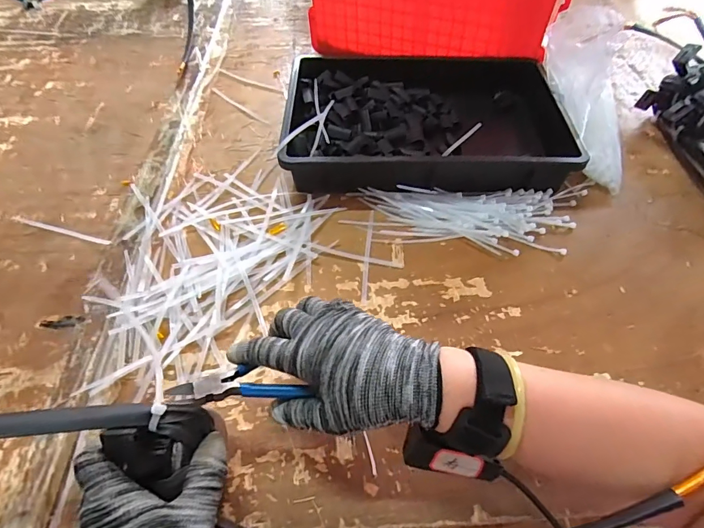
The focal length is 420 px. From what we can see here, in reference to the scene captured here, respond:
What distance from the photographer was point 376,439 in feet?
1.19

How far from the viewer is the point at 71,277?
1.510ft

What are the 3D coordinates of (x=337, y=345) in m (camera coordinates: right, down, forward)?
(-0.010, 0.058, 0.296)

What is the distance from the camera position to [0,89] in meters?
0.68

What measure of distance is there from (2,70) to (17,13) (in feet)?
0.69

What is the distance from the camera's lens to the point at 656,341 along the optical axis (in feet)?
1.35

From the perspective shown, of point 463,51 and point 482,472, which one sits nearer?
point 482,472

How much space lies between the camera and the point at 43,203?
0.53 meters

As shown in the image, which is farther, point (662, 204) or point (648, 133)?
point (648, 133)

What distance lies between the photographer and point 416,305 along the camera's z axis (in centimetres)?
44.2

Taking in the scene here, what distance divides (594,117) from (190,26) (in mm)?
713

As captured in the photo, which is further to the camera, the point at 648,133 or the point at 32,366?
the point at 648,133

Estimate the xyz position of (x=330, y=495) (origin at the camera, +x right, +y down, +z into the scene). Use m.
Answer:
(-0.016, 0.186, 0.337)

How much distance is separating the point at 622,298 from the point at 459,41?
17.76 inches

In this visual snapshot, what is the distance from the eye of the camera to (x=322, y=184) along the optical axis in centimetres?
53.3

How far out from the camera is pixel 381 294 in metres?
0.45

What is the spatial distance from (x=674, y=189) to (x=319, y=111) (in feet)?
1.60

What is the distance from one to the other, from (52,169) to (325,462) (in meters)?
0.52

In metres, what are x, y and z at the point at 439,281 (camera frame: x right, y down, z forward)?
(0.098, 0.020, 0.459)

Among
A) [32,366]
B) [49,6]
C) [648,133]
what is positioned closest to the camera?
[32,366]

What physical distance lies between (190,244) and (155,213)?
2.60 inches

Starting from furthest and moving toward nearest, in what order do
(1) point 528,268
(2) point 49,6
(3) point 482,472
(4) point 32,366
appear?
1. (2) point 49,6
2. (1) point 528,268
3. (4) point 32,366
4. (3) point 482,472

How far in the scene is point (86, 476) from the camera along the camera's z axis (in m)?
0.27
